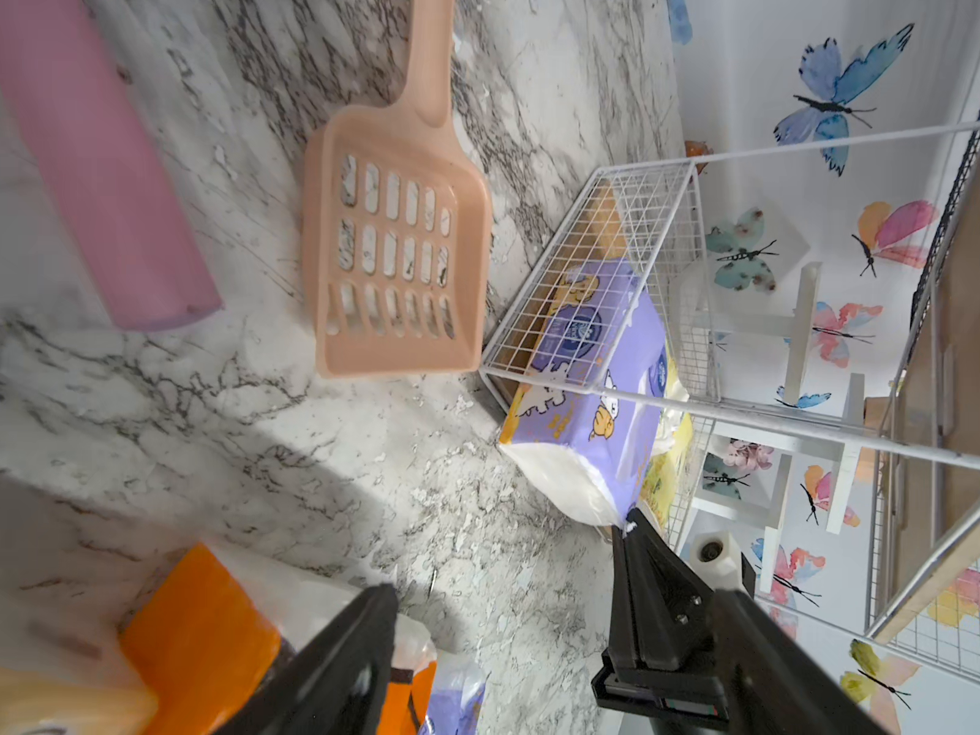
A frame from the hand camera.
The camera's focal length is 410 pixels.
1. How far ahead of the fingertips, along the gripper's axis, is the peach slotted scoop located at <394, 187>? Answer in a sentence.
The approach-axis offset between the TCP and the peach slotted scoop located at <394, 187> is 141 mm.
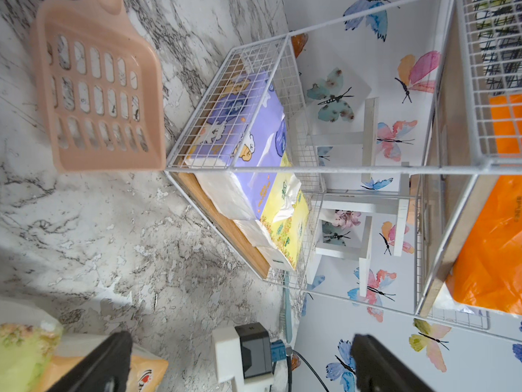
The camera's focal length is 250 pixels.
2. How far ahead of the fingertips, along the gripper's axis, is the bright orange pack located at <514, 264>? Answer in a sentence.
The approach-axis offset between the TCP and the bright orange pack located at <514, 264> is 83 mm.
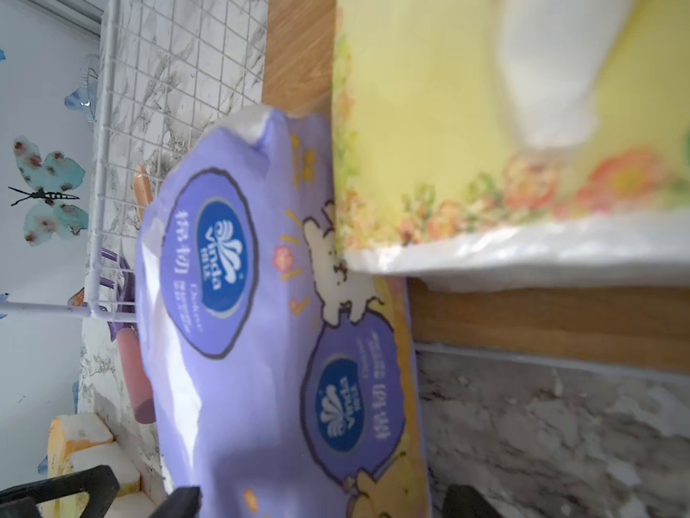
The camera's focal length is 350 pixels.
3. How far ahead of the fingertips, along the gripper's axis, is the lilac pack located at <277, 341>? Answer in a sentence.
The approach-axis offset between the TCP and the lilac pack located at <277, 341> is 6 mm.
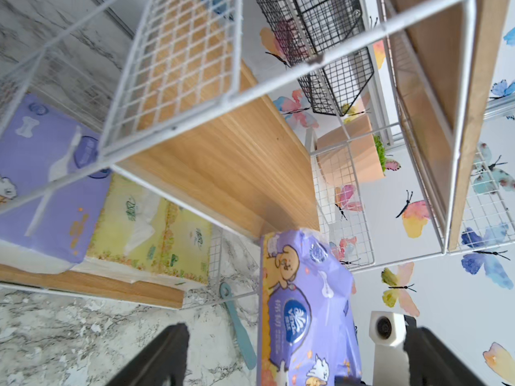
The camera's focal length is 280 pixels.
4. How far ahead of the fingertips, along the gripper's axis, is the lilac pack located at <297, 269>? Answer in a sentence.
The approach-axis offset between the TCP and the lilac pack located at <297, 269> is 82 mm.
